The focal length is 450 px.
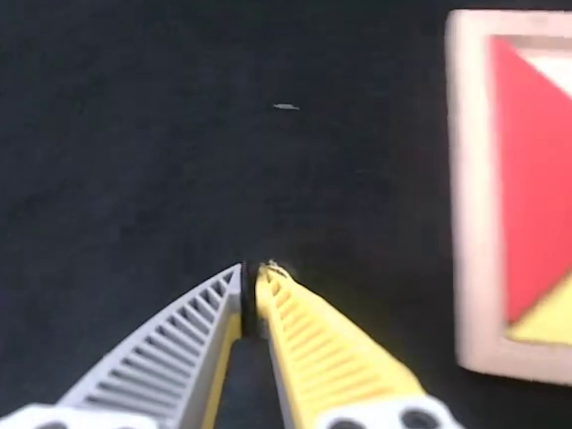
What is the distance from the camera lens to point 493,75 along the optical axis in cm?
15.3

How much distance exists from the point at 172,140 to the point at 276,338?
90mm

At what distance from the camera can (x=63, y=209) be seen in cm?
15.9

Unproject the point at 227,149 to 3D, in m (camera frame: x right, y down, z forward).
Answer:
(-0.021, -0.023, 0.160)

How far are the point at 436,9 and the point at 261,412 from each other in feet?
0.499

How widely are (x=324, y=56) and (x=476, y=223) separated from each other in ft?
0.260

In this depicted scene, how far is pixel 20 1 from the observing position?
181 mm

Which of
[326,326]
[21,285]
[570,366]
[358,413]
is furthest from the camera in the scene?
[21,285]

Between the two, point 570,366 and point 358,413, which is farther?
point 570,366

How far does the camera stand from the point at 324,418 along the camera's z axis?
0.244 feet

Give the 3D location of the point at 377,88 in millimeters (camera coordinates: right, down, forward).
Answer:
(33, -45, 162)

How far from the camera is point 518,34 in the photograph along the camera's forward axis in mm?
158

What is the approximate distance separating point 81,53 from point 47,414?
14.4cm

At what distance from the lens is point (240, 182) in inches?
6.16

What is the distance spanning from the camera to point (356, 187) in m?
0.154

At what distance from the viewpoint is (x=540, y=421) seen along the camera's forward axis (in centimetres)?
13.4

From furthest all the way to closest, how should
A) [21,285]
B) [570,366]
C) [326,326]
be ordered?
[21,285] → [570,366] → [326,326]

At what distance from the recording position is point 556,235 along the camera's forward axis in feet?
0.457

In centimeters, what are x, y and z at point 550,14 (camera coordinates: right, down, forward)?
(9.2, -7.0, 15.9)

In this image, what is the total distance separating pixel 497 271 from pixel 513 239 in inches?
0.44

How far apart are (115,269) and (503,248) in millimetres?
124

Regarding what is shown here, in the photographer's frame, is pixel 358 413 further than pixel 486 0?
No

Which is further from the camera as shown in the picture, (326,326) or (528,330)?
(528,330)
